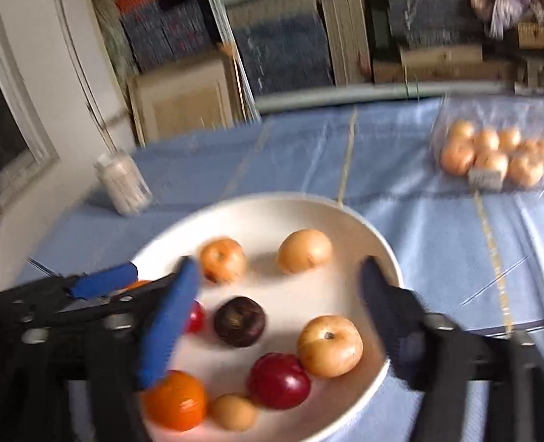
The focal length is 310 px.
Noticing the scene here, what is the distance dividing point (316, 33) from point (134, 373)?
1.28 metres

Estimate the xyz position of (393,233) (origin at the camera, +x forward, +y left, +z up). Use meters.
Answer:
(0.277, -0.116, -0.014)

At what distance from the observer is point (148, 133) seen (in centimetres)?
145.4

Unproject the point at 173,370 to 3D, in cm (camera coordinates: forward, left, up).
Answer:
(18.5, 6.8, -10.5)

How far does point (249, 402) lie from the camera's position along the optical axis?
171 millimetres

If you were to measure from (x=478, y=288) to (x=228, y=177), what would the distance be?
1.187 feet

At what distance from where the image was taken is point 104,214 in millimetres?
467

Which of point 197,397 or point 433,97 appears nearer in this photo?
point 197,397

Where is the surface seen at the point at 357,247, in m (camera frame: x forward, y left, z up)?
(0.250, -0.072, -0.023)

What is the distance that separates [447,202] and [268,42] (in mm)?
1140

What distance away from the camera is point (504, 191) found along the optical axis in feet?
0.86

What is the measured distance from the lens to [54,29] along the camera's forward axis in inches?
37.48

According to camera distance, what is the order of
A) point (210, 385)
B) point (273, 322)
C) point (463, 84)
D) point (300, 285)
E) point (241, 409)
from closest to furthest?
point (241, 409)
point (210, 385)
point (273, 322)
point (300, 285)
point (463, 84)

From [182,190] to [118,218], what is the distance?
0.12m

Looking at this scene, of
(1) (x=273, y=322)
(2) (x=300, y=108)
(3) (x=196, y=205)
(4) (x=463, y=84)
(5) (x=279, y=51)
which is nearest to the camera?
(1) (x=273, y=322)

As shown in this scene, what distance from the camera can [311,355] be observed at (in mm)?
176

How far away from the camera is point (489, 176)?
262 mm

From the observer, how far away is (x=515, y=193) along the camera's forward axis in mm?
253

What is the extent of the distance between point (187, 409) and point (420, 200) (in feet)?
0.94

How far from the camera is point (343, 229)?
0.875ft

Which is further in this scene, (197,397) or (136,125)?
(136,125)

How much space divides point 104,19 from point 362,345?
1.77 metres

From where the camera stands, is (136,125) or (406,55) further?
(136,125)
